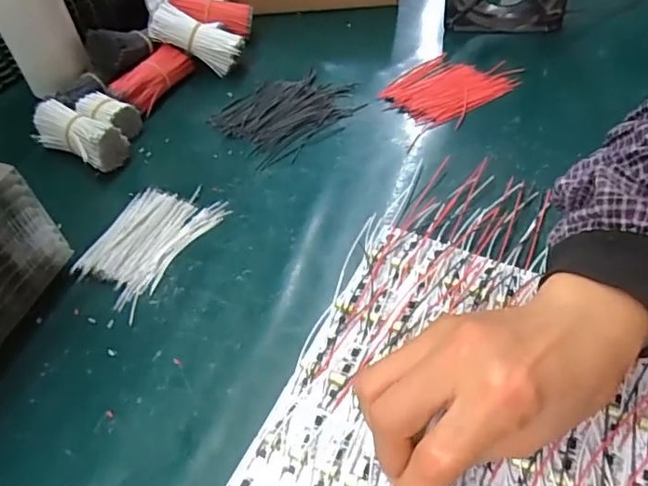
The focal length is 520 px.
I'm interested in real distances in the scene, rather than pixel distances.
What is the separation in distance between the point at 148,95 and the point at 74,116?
75 mm

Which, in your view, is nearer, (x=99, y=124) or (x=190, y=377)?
(x=190, y=377)

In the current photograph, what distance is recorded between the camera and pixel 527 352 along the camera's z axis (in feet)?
0.704

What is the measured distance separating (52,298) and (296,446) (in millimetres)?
210

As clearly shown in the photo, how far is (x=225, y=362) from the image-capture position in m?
0.327

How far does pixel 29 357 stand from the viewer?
1.126 feet

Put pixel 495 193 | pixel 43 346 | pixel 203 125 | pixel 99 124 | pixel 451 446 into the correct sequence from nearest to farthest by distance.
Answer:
pixel 451 446
pixel 43 346
pixel 495 193
pixel 99 124
pixel 203 125

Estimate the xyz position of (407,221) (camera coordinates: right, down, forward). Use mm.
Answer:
(61, -16, 382)

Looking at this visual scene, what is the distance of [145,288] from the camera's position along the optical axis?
37.2cm

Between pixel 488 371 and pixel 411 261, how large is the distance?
0.151 meters

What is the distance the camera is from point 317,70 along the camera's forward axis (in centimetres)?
53.5

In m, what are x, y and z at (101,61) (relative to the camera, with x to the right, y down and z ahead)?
(-0.219, -0.178, 0.521)

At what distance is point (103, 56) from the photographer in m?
0.518

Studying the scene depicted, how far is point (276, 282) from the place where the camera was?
0.364 meters

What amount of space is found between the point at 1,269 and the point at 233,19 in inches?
14.31

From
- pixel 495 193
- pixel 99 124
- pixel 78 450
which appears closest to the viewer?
pixel 78 450

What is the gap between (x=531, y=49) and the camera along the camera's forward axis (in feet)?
1.710

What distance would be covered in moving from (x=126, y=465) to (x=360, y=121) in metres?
0.332

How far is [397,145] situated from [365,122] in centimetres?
4.8

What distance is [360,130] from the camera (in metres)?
0.471

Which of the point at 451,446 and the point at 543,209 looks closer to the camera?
the point at 451,446

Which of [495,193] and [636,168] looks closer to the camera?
[636,168]

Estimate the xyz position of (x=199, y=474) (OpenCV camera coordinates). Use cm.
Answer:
(-6.6, 12.4, 28.3)
